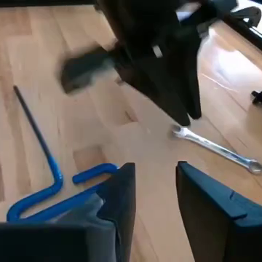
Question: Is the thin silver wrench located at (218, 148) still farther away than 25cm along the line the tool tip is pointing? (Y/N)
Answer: N

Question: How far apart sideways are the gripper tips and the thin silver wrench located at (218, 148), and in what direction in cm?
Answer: 8.7 to the right

